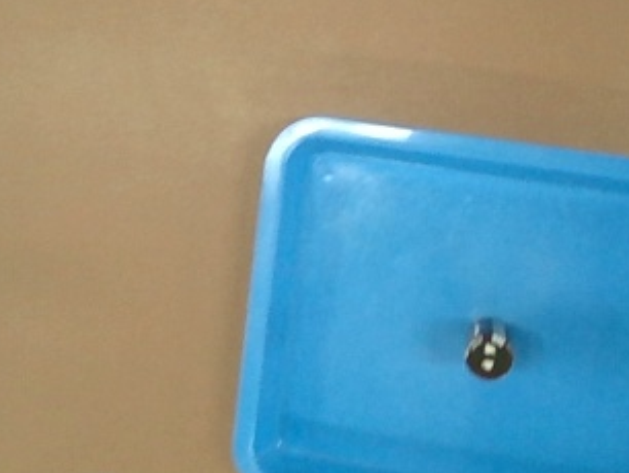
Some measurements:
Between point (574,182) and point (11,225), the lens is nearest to point (574,182).
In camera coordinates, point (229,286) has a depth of 57.4 centimeters.
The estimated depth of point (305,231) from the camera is 55.8 centimeters.
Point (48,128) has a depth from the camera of 58.7 centimeters.
